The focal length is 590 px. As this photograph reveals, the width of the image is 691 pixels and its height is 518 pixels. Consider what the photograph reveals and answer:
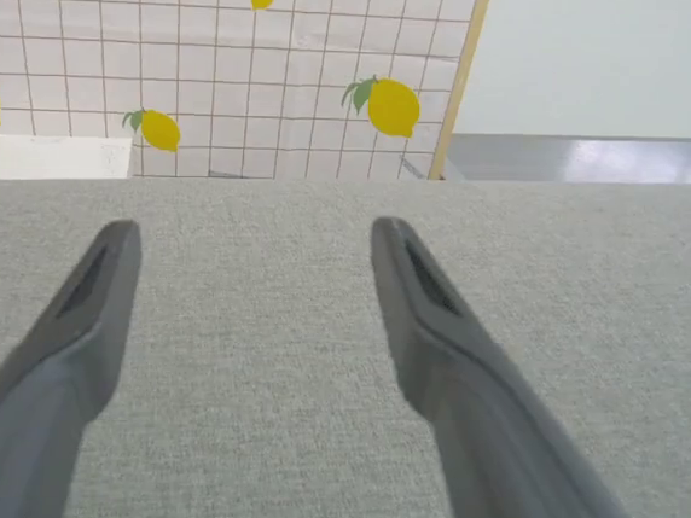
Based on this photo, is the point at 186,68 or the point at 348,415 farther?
the point at 186,68

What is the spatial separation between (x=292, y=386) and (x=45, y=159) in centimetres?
66.3

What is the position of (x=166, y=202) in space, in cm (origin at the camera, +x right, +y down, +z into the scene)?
(-9.5, -3.0, 30.6)

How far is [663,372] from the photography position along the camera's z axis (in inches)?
10.37

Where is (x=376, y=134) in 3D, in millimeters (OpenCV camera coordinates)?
(45, -191, 917)

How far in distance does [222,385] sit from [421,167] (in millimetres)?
801

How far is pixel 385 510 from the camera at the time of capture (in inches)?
7.46

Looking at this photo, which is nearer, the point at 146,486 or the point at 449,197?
the point at 146,486

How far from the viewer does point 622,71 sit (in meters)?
1.188

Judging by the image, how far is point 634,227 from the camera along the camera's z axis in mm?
367

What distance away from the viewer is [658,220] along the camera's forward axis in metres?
0.382

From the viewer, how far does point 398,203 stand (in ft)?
1.141

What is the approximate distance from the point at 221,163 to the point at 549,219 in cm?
61.6

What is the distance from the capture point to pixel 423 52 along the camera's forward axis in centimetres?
85.3

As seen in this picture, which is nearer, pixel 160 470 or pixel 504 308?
pixel 160 470

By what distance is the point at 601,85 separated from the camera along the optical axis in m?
1.193

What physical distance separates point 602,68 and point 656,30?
10.9cm

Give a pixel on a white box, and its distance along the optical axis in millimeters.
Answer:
(40, 156), 741 millimeters
